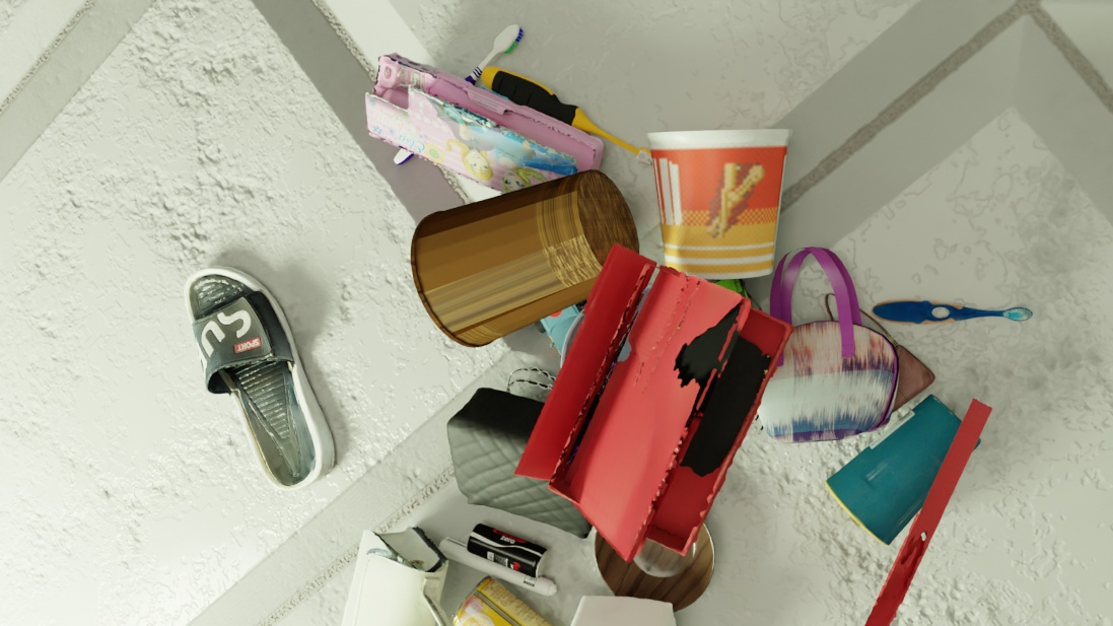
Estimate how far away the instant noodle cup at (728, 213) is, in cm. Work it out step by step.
Endpoints: (718, 130), (718, 279)
True span ≈ 13.0 cm
Span in the image = 279 − 130 = 149 px
Focal length ≈ 930 px
Depth = focal length × true span ÷ span in the image = 930 × 13.0 ÷ 149 = 81.1 cm
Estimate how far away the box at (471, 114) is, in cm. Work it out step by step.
Endpoints: (376, 75), (597, 169)
True span ≈ 22.6 cm
Span in the image = √((597 − 376)² + (169 − 75)²) = 240 px
Depth = focal length × true span ÷ span in the image = 930 × 22.6 ÷ 240 = 87.6 cm
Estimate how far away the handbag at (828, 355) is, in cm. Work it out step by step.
Endpoints: (822, 247), (822, 441)
True span ≈ 17.1 cm
Span in the image = 441 − 247 = 194 px
Depth = focal length × true span ÷ span in the image = 930 × 17.1 ÷ 194 = 82.0 cm
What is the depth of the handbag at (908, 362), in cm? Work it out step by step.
Endpoints: (829, 293), (905, 404)
True span ≈ 12.1 cm
Span in the image = √((905 − 829)² + (404 − 293)²) = 135 px
Depth = focal length × true span ÷ span in the image = 930 × 12.1 ÷ 135 = 83.4 cm
